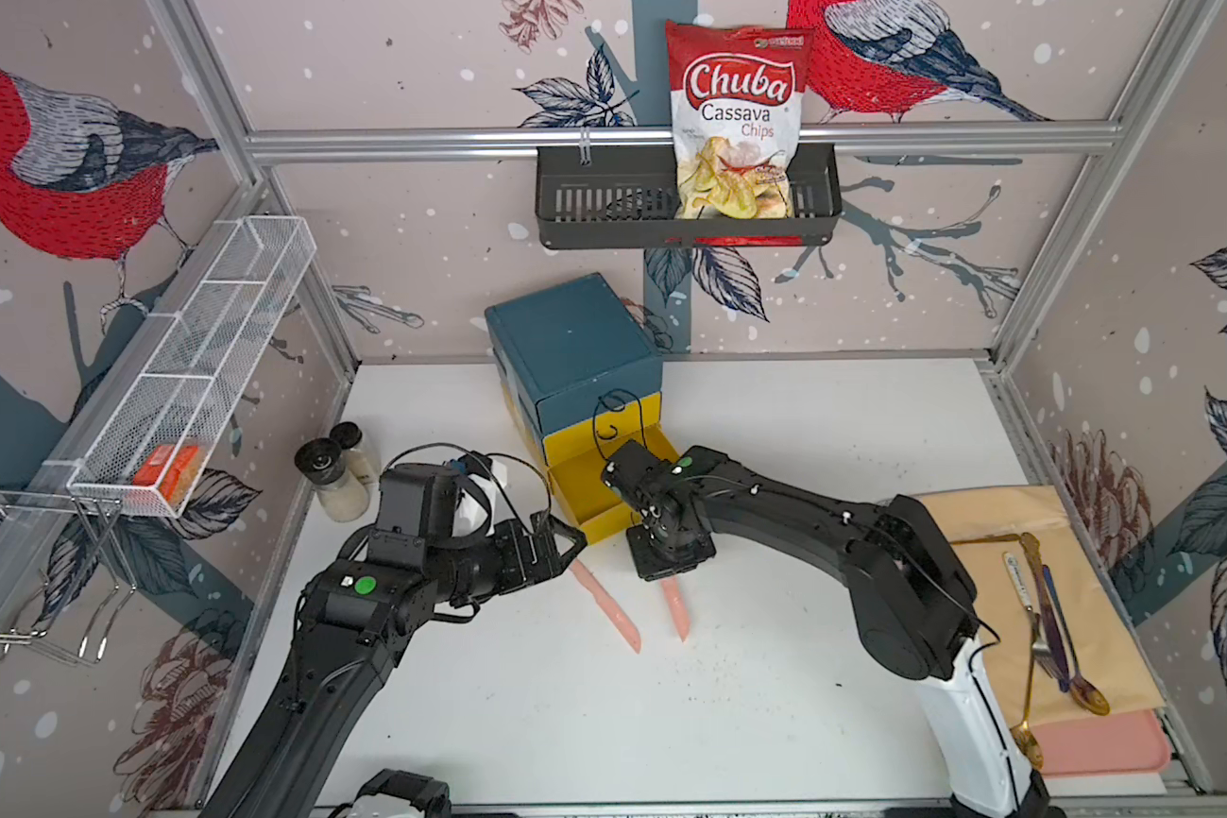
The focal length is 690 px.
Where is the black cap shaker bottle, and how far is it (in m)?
(321, 460), 0.949 m
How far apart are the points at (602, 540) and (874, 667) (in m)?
0.479
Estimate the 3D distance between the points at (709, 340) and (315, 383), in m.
0.699
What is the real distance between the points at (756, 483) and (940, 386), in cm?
68.8
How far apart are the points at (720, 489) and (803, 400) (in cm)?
54.7
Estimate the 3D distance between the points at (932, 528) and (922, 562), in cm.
3.8
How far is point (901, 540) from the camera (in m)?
0.593
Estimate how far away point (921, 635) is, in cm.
54.8
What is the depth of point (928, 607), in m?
0.550
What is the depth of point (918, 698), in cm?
60.6
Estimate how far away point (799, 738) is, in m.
0.822
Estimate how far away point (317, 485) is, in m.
0.961
